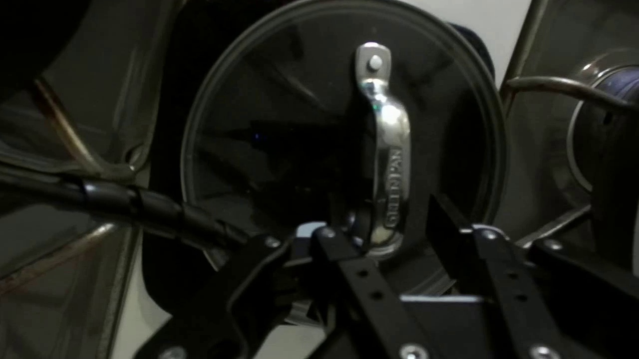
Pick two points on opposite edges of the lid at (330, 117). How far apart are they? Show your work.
Physical span ≈ 16.6 cm
Opposite edges: (194, 102), (503, 136)
Span in the image = √((503 - 194)² + (136 - 102)²) = 311 px
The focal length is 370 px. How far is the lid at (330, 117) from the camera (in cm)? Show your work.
Depth = focal length × physical span / span in the image = 370 × 16.6 / 311 = 19.7 cm
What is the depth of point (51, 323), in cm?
19.7
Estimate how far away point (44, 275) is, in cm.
19.2
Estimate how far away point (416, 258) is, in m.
0.21
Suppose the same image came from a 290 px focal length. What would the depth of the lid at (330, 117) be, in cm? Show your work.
Depth = focal length × physical span / span in the image = 290 × 16.6 / 311 = 15.5 cm
